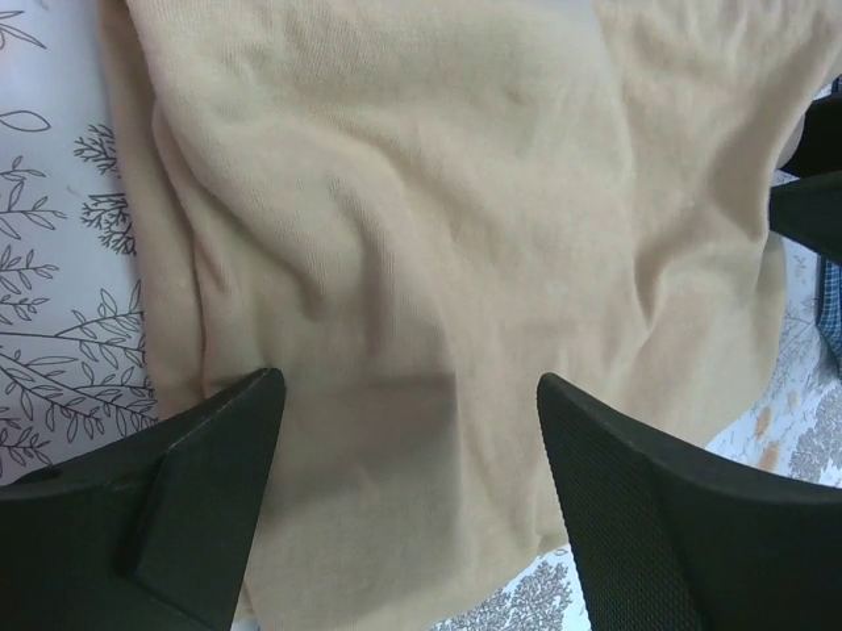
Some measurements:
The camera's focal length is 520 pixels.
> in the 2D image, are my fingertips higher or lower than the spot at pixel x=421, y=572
Higher
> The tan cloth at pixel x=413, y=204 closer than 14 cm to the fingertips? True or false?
True
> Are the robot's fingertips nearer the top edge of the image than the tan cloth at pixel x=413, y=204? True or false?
False
